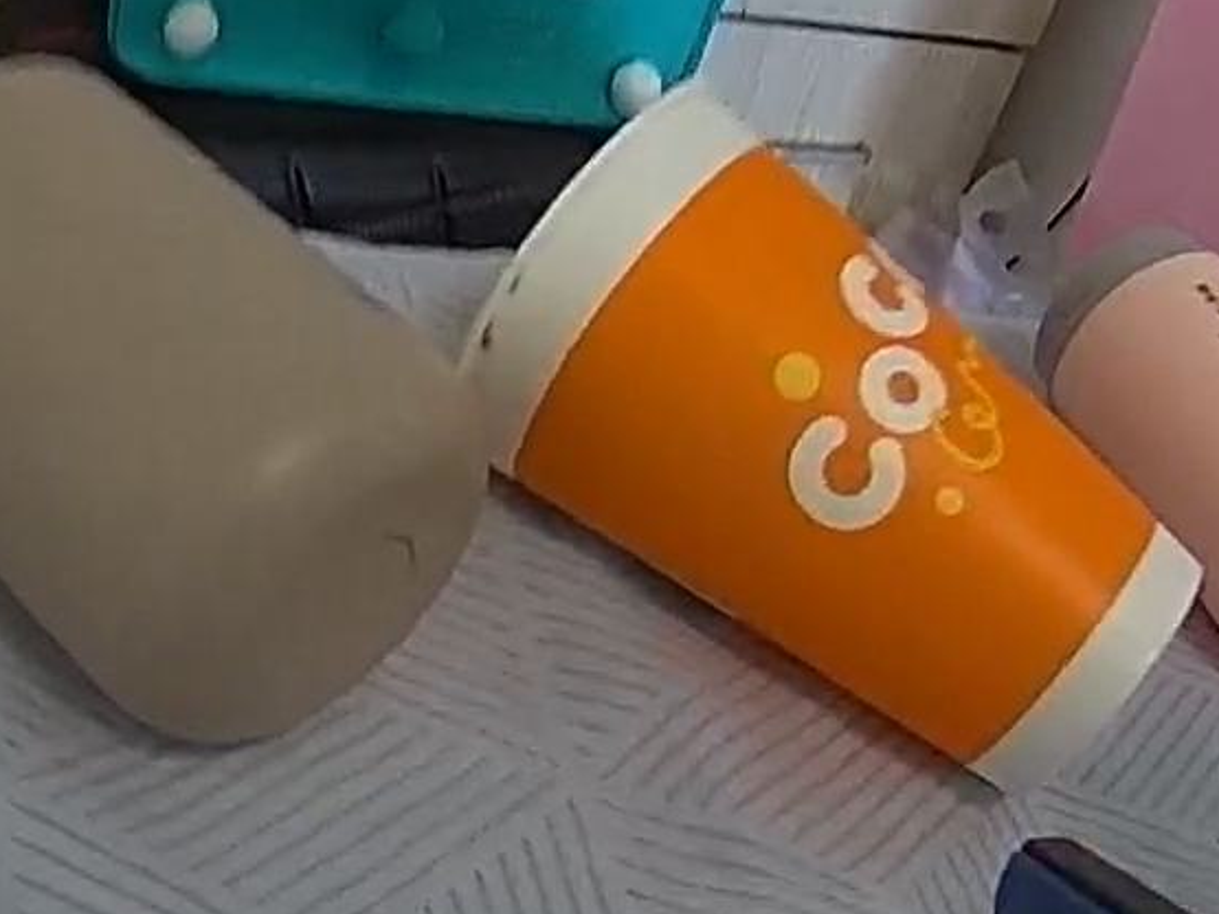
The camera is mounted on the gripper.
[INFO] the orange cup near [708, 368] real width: 70 mm
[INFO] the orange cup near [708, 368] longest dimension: 137 mm
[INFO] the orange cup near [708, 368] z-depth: 286 mm
